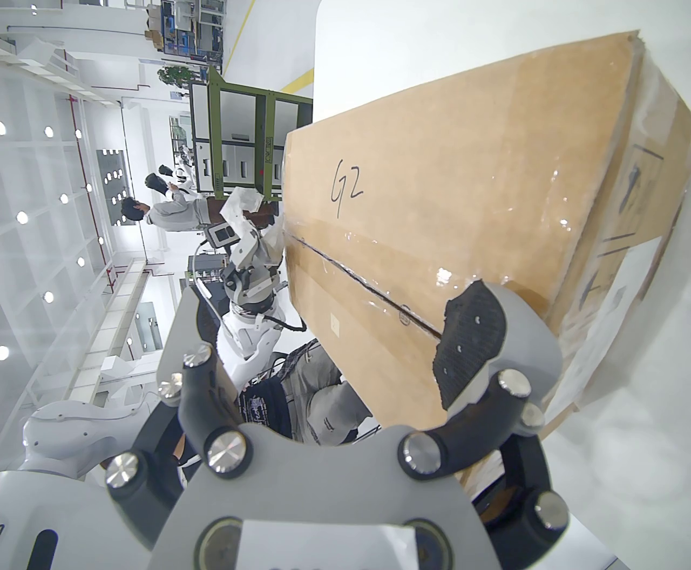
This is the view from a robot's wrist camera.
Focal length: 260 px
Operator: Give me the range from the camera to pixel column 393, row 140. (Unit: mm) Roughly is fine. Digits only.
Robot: 150
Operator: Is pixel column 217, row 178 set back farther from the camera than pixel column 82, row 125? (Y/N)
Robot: N
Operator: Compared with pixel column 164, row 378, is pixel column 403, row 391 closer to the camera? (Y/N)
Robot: N
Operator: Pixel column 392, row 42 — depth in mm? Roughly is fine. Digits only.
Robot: 369
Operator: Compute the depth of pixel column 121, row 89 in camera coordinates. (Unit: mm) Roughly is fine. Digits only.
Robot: 4963
